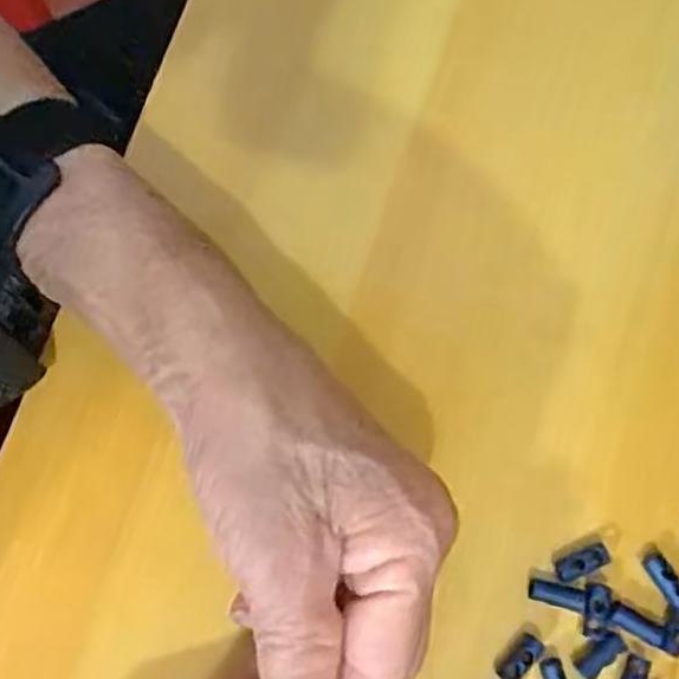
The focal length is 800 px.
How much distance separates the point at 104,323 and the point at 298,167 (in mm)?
105

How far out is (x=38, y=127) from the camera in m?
0.245

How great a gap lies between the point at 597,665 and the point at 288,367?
0.152 m

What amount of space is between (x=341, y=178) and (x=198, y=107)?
0.062 m

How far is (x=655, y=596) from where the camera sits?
0.907 ft

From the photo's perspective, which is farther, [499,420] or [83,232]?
[499,420]

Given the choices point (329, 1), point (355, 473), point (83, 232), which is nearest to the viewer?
point (355, 473)

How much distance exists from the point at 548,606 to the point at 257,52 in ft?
0.772

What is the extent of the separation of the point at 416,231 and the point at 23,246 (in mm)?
139

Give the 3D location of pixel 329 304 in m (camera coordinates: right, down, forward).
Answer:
(-0.004, -0.013, 0.298)

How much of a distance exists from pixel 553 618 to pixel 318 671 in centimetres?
10.1

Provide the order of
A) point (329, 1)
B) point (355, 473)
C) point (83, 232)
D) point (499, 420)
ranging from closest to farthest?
point (355, 473)
point (83, 232)
point (499, 420)
point (329, 1)

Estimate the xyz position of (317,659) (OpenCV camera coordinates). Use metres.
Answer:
(-0.006, 0.086, 0.211)

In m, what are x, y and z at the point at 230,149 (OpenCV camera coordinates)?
(-0.042, -0.073, 0.309)

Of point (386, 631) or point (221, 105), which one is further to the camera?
point (221, 105)

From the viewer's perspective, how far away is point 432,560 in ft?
0.715

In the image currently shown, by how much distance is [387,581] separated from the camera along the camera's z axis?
21.3 centimetres

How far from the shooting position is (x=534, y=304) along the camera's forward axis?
0.299 m

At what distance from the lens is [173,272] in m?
0.223

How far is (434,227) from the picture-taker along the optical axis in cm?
30.2

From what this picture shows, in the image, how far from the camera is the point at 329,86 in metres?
0.315

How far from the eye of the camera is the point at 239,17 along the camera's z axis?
0.322 m

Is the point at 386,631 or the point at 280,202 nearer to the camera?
the point at 386,631
